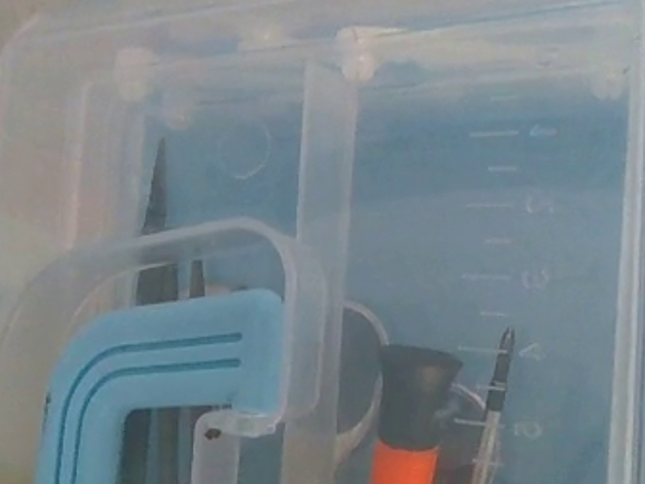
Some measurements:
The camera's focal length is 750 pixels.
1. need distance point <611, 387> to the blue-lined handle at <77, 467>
~95 millimetres
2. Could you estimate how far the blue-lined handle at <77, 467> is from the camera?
~136 millimetres
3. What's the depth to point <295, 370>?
~122 millimetres
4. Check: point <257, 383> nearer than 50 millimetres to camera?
no
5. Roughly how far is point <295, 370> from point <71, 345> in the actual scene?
~46 millimetres
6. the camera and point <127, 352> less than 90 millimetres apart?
no
